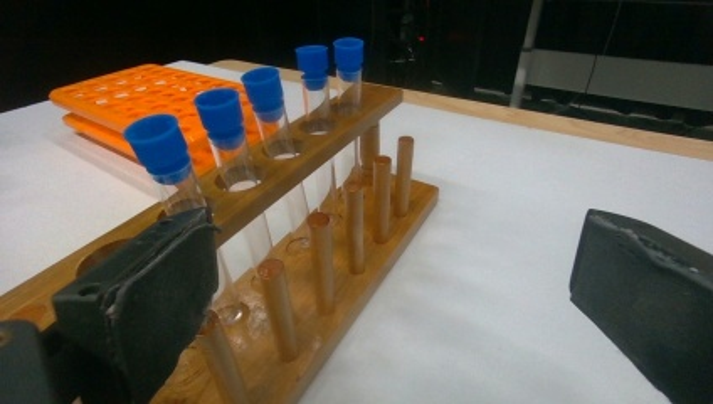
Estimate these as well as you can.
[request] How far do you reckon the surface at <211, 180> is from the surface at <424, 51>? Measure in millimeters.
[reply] 2041 mm.
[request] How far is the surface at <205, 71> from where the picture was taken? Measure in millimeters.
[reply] 594 mm.
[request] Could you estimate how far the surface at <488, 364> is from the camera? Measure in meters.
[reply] 0.18 m.
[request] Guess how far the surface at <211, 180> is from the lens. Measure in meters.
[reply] 0.16 m.
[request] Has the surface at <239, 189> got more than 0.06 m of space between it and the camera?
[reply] Yes.
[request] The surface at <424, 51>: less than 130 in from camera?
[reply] Yes.
